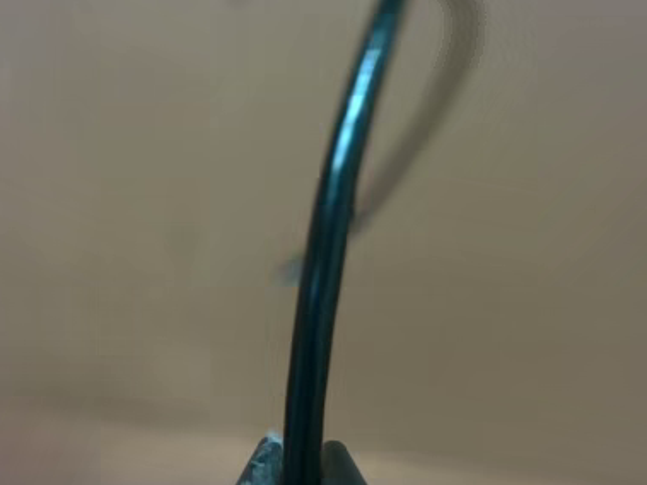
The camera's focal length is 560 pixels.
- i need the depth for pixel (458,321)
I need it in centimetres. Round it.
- Looks like 55 centimetres.
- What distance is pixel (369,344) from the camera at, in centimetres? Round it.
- Its depth is about 57 centimetres.
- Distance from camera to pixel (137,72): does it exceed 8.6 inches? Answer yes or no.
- yes
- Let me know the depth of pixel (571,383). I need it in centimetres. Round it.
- 59 centimetres, roughly.
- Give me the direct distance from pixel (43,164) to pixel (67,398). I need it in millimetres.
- They're about 335 millimetres apart.
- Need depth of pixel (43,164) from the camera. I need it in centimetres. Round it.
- Somewhere near 47 centimetres.
